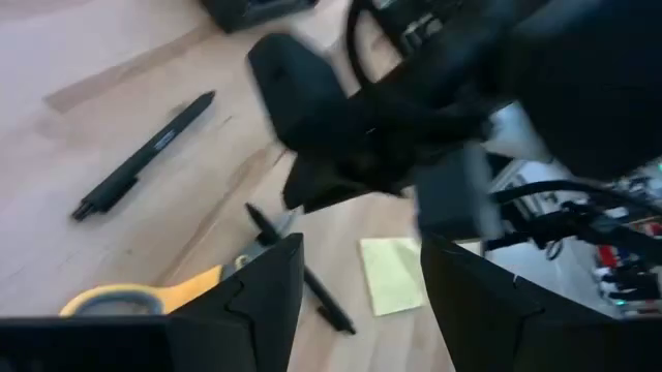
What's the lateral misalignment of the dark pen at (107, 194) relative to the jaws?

Left by 14.1 cm.

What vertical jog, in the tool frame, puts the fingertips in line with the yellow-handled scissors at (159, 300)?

Down by 7.1 cm.

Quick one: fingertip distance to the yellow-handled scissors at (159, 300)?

14.6 cm.

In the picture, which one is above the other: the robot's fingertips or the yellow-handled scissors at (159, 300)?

The robot's fingertips.

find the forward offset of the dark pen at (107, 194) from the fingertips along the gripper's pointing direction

8.2 cm.

